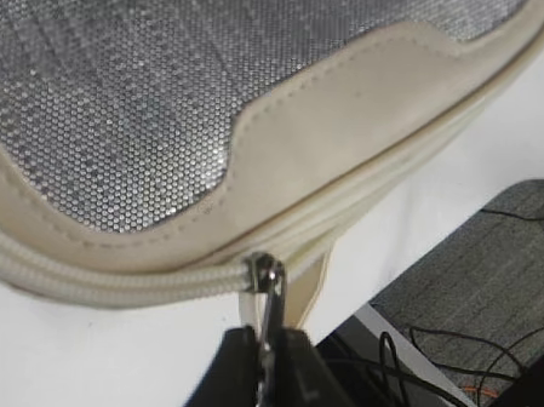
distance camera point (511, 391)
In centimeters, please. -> roughly 52.7cm
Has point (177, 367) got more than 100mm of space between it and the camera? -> yep
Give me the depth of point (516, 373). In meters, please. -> roughly 1.644m
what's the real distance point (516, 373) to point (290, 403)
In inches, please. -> roughly 68.6in
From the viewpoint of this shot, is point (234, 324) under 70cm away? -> yep
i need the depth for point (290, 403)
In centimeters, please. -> roughly 8.9cm
